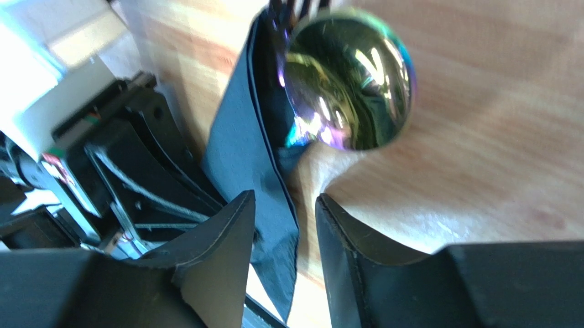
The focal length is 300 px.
For the fingers to line up with the black napkin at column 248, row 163, the hand should shift 21 mm left.
The fingertips would come level with the black napkin after a forward move of 19 mm.
